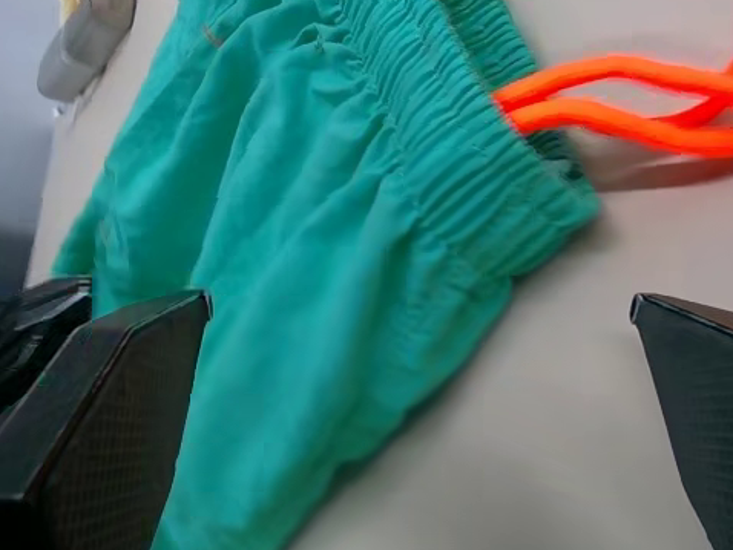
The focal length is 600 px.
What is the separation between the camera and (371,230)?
131mm

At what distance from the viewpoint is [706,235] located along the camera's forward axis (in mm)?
108

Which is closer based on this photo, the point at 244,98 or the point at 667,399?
the point at 667,399

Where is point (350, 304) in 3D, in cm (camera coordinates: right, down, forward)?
(-0.4, 0.6, 13.5)

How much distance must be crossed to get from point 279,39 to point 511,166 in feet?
0.34

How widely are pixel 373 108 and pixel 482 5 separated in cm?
4.8

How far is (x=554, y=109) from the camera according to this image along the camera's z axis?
124mm

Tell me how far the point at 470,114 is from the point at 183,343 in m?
0.07

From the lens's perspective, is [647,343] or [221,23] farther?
[221,23]

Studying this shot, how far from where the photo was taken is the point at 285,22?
0.18m

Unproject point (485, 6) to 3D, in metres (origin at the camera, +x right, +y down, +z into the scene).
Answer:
(0.032, -0.073, 0.162)

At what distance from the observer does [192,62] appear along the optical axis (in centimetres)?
23.1

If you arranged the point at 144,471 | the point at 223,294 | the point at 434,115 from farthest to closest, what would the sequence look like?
1. the point at 223,294
2. the point at 434,115
3. the point at 144,471

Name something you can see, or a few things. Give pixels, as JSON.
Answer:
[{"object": "neon orange drawstring", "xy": [693, 97]}]

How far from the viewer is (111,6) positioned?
642 millimetres

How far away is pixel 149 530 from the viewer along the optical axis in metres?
0.08

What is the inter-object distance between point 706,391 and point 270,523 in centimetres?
13.2

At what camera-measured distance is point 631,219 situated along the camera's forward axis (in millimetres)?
119
